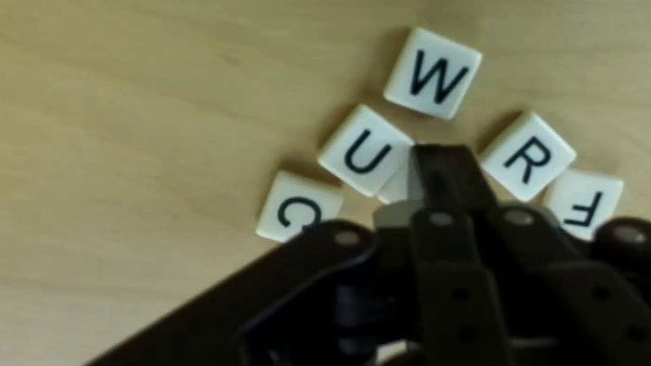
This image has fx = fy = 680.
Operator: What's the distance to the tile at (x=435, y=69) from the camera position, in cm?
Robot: 16.2 centimetres
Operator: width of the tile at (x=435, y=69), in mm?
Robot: 19 millimetres
